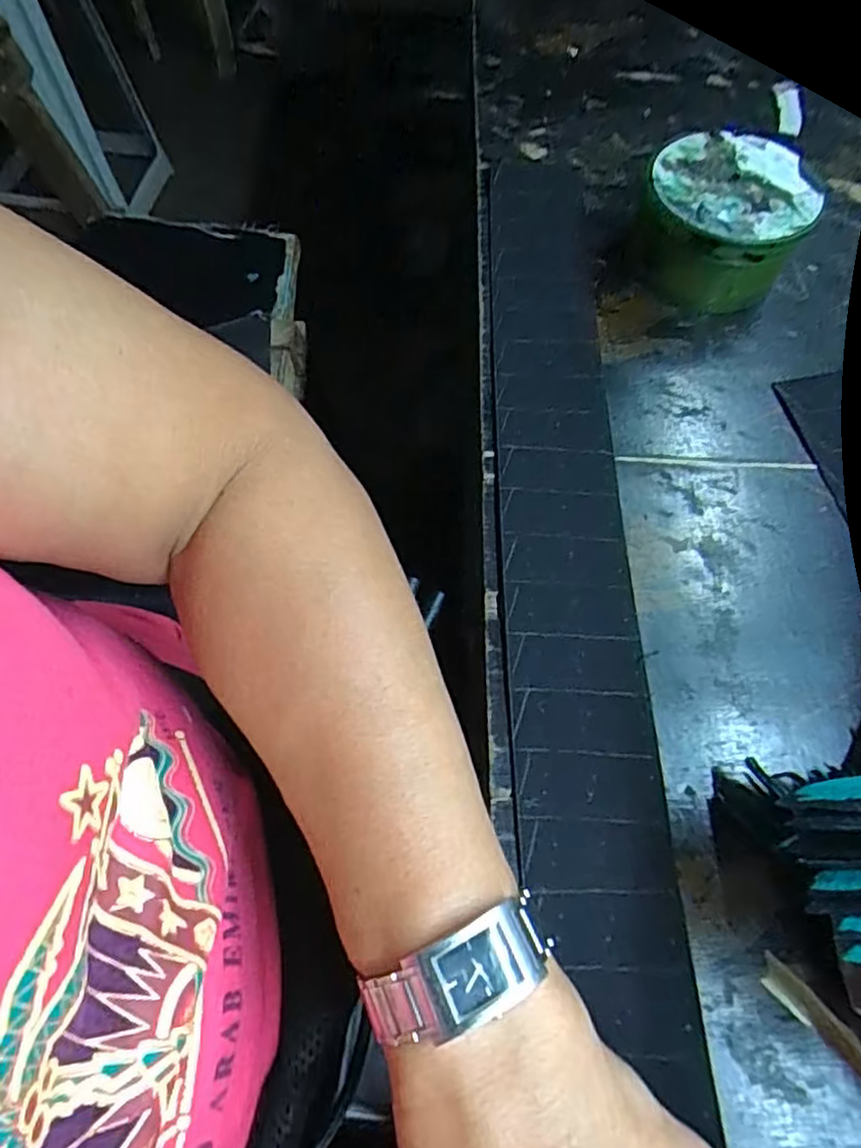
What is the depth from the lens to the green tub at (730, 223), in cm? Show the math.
Edges: (725, 130), (725, 315)
True span across the view ≈ 11.2 cm
Apparent span = 315 − 130 = 185 px
Focal length ≈ 630 px
Depth = focal length × true span / apparent span = 630 × 11.2 / 185 = 38.1 cm
